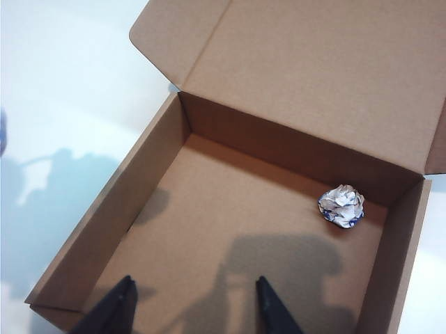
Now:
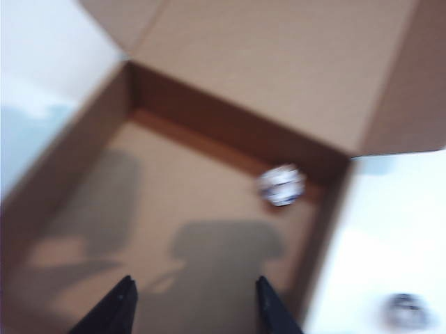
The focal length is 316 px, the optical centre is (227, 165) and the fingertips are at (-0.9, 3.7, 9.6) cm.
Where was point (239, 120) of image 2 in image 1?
[294, 142]
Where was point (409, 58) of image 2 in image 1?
out of view
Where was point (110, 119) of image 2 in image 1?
[168, 146]
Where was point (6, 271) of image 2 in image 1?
[80, 291]
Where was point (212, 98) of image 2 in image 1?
[264, 121]
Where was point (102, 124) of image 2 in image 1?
[161, 151]
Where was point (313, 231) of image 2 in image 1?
[378, 254]
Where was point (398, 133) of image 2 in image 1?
out of view
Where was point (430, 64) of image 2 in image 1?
out of view
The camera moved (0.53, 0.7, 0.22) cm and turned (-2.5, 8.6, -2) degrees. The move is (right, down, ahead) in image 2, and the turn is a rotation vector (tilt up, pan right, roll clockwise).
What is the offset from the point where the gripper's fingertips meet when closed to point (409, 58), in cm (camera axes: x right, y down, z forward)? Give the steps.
Same point in image 1: out of view, so can't triangulate
Depth by eye: about 24.6 cm
Right of the camera = (x - centre x) * depth / focal length = (409 - 227) * 24.6 / 316 = 14.2 cm
Down from the camera = (y - centre y) * depth / focal length = (58 - 165) * 24.6 / 316 = -8.3 cm
Offset = (right, down, depth) - fingertips = (14.2, -8.3, 24.6) - (-0.9, 3.7, 9.6) = (15.1, -12.0, 15.0) cm
Between the fingers? no
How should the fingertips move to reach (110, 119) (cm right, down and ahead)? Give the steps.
Same point in image 1: (168, 146)
Lens distortion: small
Corrected for the turn = (168, 146) rotated by (2.5, -8.6, 2) degrees = (118, 128)
Disparity in y = 128 - 119 = 9 px, too small to triangulate
Depth by eye: about 27.2 cm
Right of the camera = (x - centre x) * depth / focal length = (110 - 227) * 27.2 / 316 = -10.1 cm
Down from the camera = (y - centre y) * depth / focal length = (119 - 165) * 27.2 / 316 = -4.0 cm
Offset = (right, down, depth) - fingertips = (-10.1, -4.0, 27.2) - (-0.9, 3.7, 9.6) = (-9.2, -7.7, 17.6) cm
Between the fingers? no
